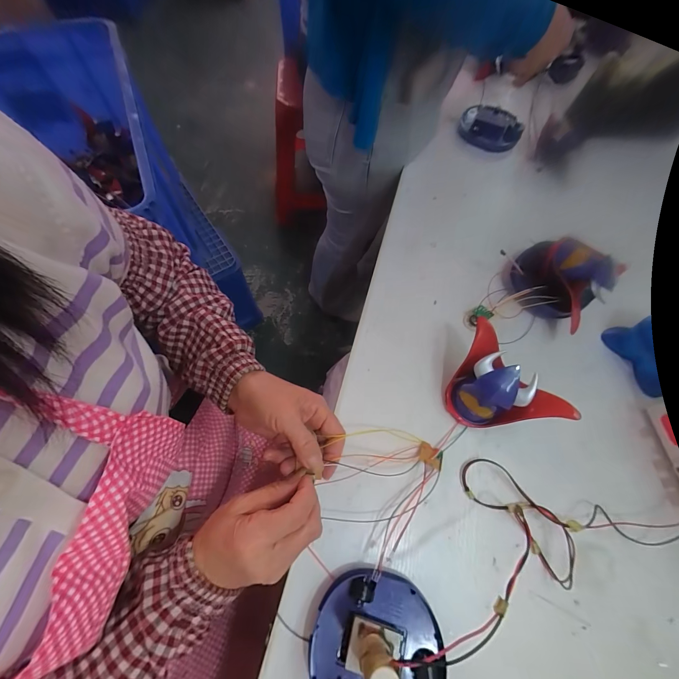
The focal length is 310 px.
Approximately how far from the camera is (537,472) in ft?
1.136

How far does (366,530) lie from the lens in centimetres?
31.2

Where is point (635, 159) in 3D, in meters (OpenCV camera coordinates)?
(0.476, -0.289, 0.498)

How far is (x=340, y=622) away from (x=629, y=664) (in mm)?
267

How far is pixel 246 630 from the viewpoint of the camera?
45.5 centimetres

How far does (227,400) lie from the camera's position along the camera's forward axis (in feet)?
0.997

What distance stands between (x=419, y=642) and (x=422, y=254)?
426mm

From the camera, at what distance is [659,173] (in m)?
0.497

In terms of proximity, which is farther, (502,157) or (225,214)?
(225,214)

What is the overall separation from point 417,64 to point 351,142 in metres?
0.127

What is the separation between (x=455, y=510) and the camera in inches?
12.70

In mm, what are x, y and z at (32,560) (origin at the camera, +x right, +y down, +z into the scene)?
(-187, 135, 189)

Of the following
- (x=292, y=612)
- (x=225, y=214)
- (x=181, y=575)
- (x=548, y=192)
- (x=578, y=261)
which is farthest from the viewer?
(x=225, y=214)

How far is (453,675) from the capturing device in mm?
274

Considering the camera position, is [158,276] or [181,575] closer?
[181,575]

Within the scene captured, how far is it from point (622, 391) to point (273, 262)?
1145mm

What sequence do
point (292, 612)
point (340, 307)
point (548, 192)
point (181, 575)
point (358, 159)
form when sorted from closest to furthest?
1. point (181, 575)
2. point (292, 612)
3. point (358, 159)
4. point (548, 192)
5. point (340, 307)

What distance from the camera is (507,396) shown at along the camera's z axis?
12.46 inches

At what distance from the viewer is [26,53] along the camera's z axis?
2.219 feet

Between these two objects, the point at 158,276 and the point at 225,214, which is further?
the point at 225,214

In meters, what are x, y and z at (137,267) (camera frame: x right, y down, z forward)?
(-0.190, -0.068, 0.292)

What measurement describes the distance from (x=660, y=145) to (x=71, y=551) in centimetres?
83.9

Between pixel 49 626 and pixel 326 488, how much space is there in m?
0.214
